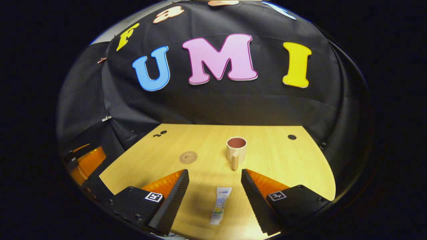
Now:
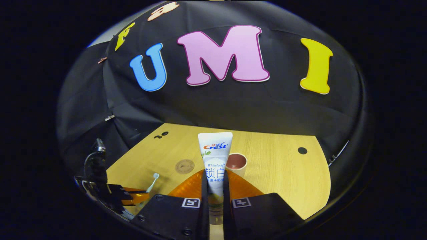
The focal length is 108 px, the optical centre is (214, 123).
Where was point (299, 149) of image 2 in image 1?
[289, 136]
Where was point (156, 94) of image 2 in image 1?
[156, 94]
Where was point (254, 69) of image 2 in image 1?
[245, 70]
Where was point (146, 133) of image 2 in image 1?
[143, 134]
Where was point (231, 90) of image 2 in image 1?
[226, 88]
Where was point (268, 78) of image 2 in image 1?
[256, 76]
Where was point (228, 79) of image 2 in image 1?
[224, 78]
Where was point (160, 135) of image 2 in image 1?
[159, 134]
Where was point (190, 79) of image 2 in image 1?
[192, 79]
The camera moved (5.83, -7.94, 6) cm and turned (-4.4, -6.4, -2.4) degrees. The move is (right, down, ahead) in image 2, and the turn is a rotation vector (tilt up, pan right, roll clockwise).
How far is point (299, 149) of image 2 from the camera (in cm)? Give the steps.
In image 1: (289, 136)
Lens distortion: too large to triangulate
Depth by eye ~ 37.9 cm
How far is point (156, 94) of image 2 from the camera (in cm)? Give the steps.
In image 1: (156, 94)
Lens distortion: too large to triangulate
Depth by eye ~ 57.7 cm
